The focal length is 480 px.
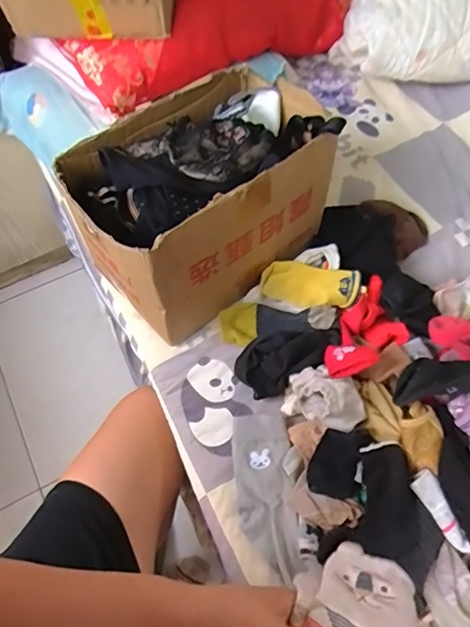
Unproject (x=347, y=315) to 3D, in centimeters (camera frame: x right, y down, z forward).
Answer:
(14.8, 0.3, 63.1)

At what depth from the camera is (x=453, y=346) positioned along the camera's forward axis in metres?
0.61

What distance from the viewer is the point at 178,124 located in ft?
1.95

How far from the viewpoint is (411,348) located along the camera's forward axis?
621mm

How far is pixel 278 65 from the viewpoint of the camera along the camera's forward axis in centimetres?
89.1

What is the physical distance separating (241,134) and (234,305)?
228 mm

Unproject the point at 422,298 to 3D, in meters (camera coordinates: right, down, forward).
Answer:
(0.257, -0.020, 0.652)

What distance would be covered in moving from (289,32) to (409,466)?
0.80m

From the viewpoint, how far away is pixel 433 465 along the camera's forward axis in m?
0.51

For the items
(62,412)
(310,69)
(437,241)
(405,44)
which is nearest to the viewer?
(437,241)

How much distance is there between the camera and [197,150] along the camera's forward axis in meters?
0.58

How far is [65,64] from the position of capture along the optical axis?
0.82 metres

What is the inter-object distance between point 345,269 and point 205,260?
8.26 inches

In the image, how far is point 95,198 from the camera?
22.05 inches

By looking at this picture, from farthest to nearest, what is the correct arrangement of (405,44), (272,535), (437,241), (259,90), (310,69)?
1. (310,69)
2. (405,44)
3. (437,241)
4. (259,90)
5. (272,535)

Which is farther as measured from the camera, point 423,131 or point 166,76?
point 423,131

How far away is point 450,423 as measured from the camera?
0.55 meters

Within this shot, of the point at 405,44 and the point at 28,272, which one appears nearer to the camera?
the point at 405,44

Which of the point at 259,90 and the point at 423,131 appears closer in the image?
the point at 259,90

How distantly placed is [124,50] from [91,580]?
73.2 cm

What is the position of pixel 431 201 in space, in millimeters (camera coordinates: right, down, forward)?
(333, -189, 807)

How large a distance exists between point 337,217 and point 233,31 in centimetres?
37.4

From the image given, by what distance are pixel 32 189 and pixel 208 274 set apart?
0.64m
